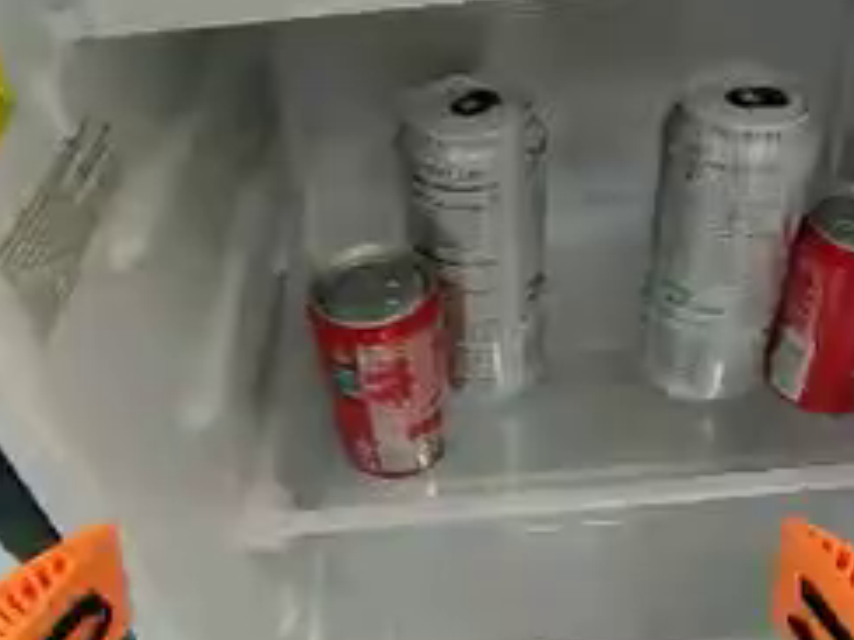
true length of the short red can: 10.9 centimetres
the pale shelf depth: 42.9 centimetres
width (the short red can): 5.6 centimetres
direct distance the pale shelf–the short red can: 12.9 centimetres
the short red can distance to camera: 36.3 centimetres
